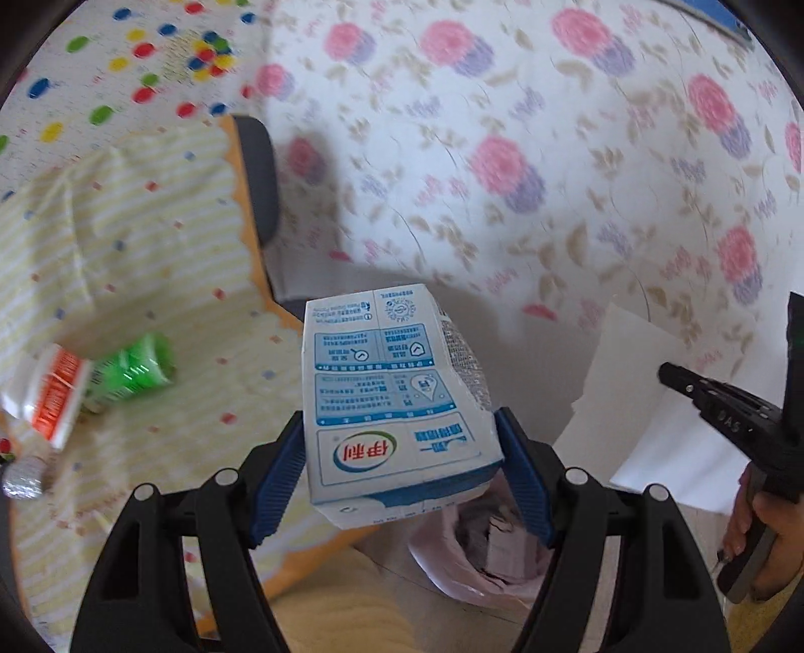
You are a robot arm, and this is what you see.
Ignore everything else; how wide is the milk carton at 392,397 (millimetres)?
69 mm.
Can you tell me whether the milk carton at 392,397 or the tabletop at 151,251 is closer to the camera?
The milk carton.
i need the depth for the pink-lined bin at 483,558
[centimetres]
41.3 cm.
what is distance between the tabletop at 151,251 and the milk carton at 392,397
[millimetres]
451 mm.
